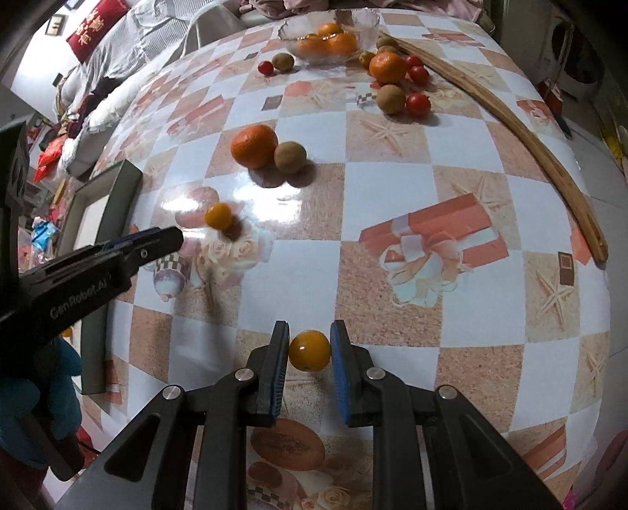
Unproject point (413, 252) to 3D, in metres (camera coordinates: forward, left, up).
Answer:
(0.140, -0.065, 0.009)

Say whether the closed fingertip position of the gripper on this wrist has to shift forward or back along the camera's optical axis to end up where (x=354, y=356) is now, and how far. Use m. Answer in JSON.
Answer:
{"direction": "back", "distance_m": 0.042}

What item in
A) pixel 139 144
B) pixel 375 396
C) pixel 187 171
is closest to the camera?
pixel 375 396

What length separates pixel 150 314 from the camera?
185 mm

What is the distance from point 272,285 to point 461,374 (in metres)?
0.136

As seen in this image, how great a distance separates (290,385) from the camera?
0.461 ft

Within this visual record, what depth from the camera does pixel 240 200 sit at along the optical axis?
184 millimetres

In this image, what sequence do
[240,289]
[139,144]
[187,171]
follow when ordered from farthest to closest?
[139,144], [187,171], [240,289]

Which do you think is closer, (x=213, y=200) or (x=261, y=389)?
(x=261, y=389)

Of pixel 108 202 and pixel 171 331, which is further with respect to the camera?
pixel 108 202

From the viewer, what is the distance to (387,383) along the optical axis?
68mm

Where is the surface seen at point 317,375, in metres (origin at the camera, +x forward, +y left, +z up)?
(0.138, -0.006, -0.066)

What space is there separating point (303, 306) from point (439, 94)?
233mm

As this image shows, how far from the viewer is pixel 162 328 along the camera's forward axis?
0.178 m

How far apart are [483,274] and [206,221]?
0.196 m

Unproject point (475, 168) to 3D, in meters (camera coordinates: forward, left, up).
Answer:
(0.140, -0.127, 0.076)

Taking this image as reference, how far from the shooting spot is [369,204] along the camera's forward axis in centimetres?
15.5

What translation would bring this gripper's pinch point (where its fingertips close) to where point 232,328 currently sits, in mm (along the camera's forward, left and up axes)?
(31, 54, -6)

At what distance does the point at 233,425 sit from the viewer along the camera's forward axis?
5.1 centimetres

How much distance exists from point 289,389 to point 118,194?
0.927 feet

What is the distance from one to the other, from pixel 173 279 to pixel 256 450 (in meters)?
0.153

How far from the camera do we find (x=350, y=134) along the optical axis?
6.84 inches

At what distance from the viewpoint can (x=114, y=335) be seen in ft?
0.643

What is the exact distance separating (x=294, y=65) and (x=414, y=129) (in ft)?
0.607

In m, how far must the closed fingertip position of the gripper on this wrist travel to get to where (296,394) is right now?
0.045

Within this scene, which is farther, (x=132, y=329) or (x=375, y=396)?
(x=132, y=329)

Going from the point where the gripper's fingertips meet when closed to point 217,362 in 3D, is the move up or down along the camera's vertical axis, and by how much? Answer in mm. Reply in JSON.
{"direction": "down", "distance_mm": 32}
